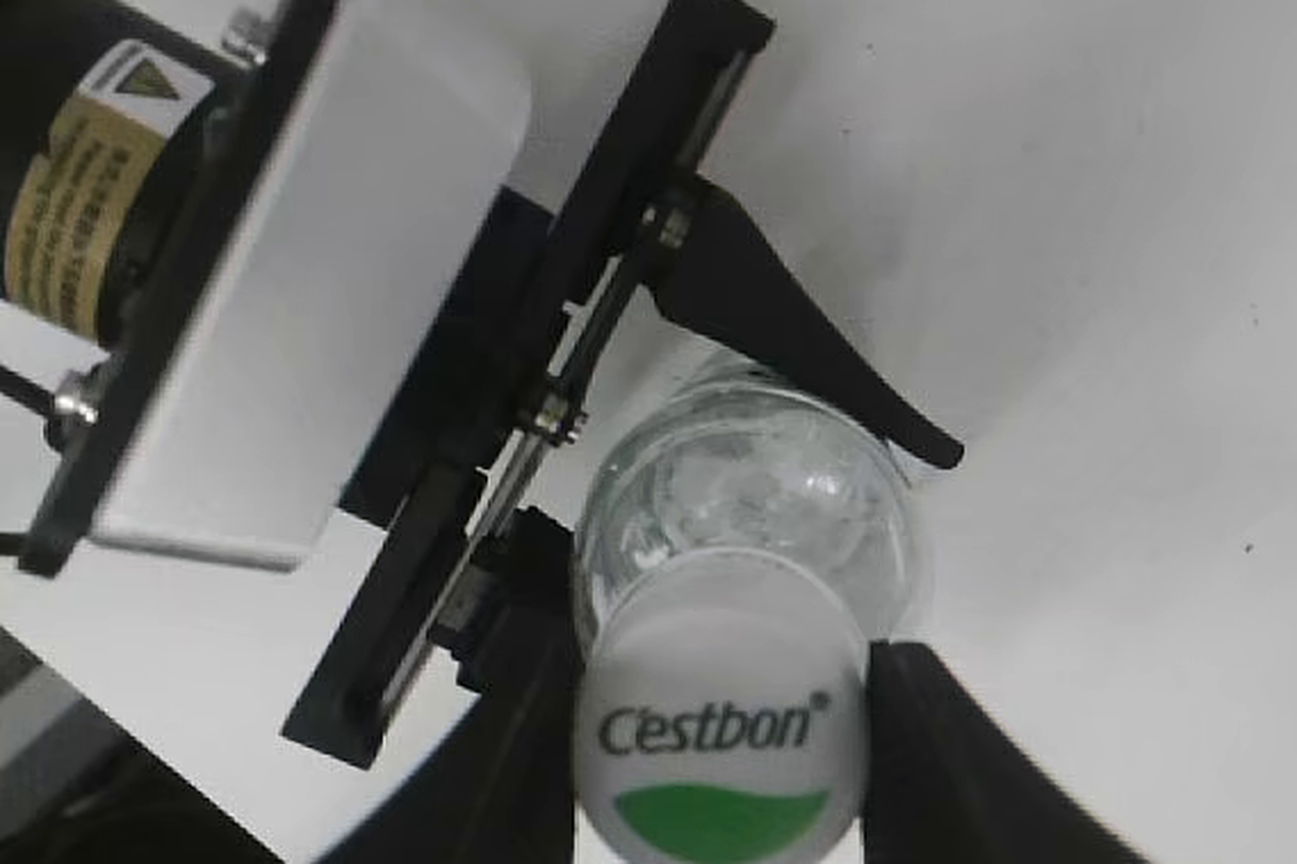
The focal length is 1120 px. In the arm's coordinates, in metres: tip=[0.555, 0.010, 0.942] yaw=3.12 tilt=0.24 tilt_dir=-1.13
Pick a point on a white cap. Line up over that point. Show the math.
White cap: pixel (723, 757)
Going straight down, the gripper lands at: (724, 728)
Gap right in the image ≈ 0.001 m
Gap up in the image ≈ 0.002 m
Image right, in the arm's axes = (cos(yaw), sin(yaw)) = (cos(3.12), sin(3.12)) = (-1.000, 0.022)
Image up, in the arm's axes = (-sin(yaw), cos(yaw)) = (-0.022, -1.000)
Move = gap right × image right + gap up × image up = 0.001 × (-1.000, 0.022) + 0.002 × (-0.022, -1.000) = (-0.001, -0.002) m
New position = tip + move = (0.555, 0.010) + (-0.001, -0.002) = (0.554, 0.008) m
Length of the move = √((-0.001)² + (-0.002)²) = 0.002 m
Lined up before the move (within 0.02 m)? 0.002 < 0.02, so yes
